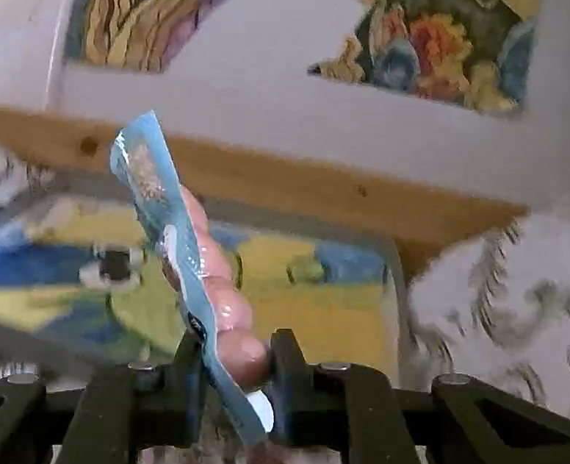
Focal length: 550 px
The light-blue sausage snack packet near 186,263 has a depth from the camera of 4.7 in.
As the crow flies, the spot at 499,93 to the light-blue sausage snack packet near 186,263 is 20.4 in.
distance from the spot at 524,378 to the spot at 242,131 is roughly 15.6 in
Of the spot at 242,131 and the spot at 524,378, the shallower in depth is the spot at 524,378.
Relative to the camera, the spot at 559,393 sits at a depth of 10.1 in.
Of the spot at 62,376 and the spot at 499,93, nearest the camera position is the spot at 62,376.
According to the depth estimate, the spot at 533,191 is 22.0 in from the camera.
